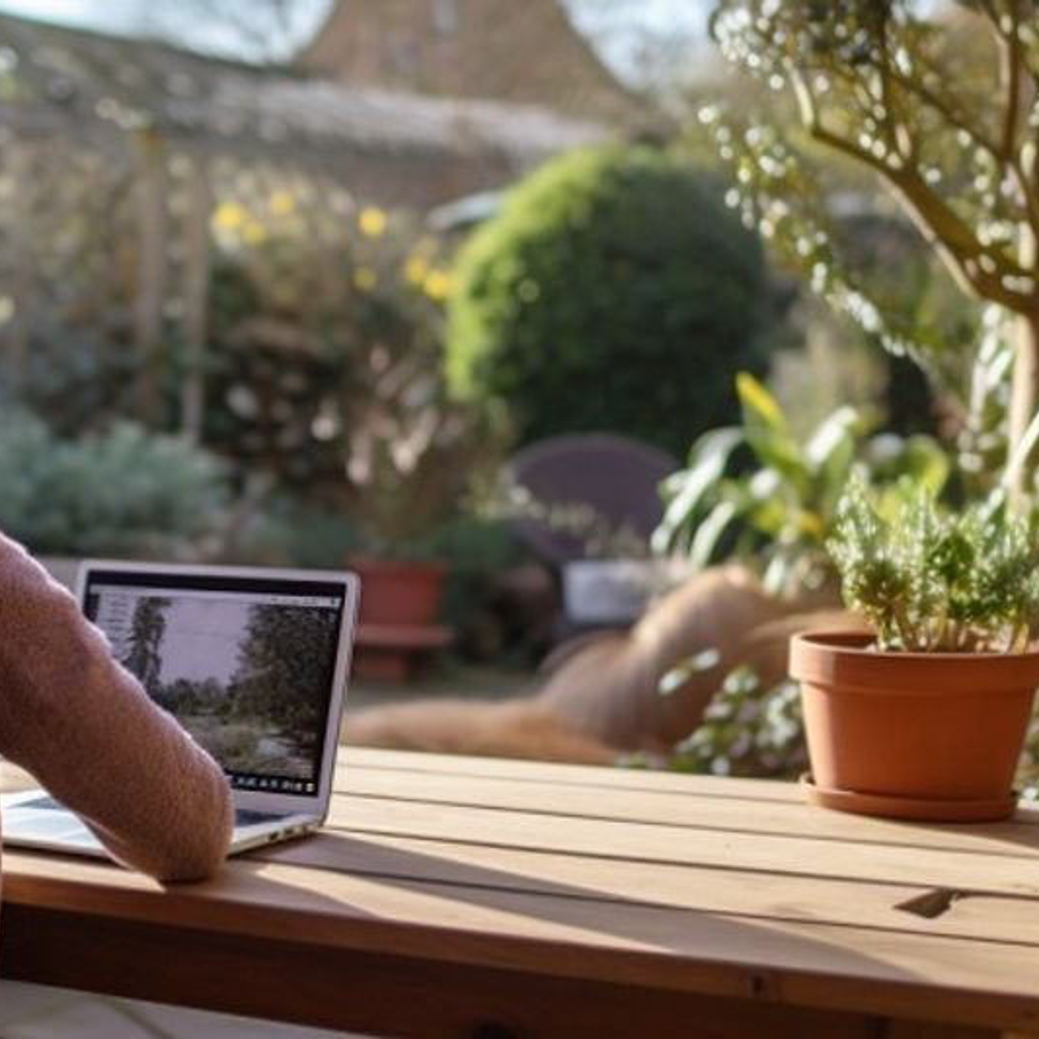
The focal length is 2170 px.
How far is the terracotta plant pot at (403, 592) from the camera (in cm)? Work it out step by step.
Endpoints: (351, 567), (444, 567)
Real size ≈ 34.1 cm
Size in the image = 444 − 351 = 93 px
Depth = focal length × real size ÷ size in the image = 2170 × 34.1 ÷ 93 = 795.7 cm
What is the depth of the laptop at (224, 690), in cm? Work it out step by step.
Endpoints: (1, 797), (331, 795)
Real size ≈ 31.8 cm
Size in the image = √((331 − 1)² + (797 − 795)²) = 330 px
Depth = focal length × real size ÷ size in the image = 2170 × 31.8 ÷ 330 = 209.1 cm
